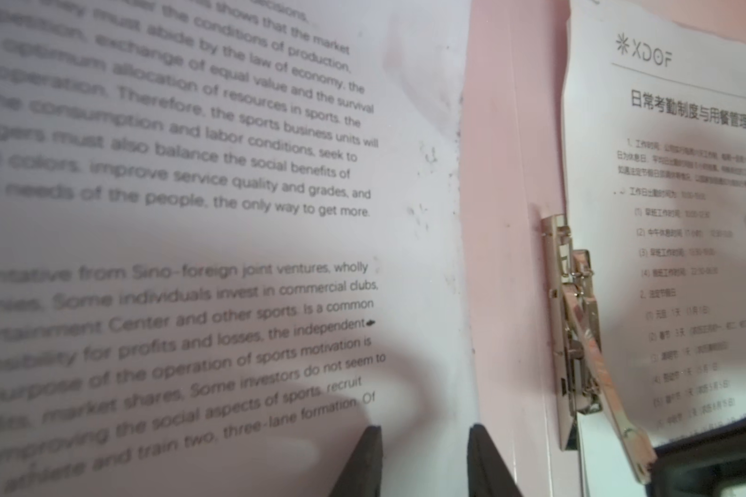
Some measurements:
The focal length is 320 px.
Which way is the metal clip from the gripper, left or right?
right
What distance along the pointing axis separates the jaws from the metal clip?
41 mm
